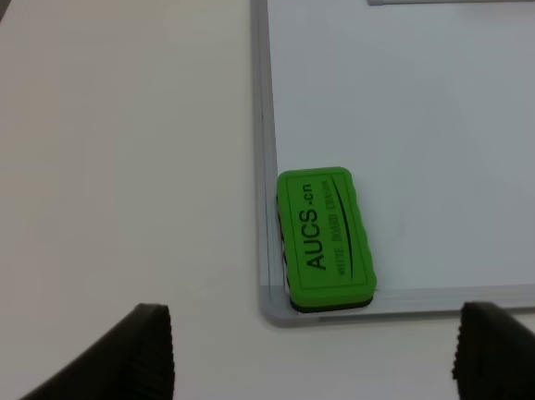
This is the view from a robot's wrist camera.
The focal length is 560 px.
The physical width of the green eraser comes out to 5.9 cm.
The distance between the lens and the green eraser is 39.0 cm.
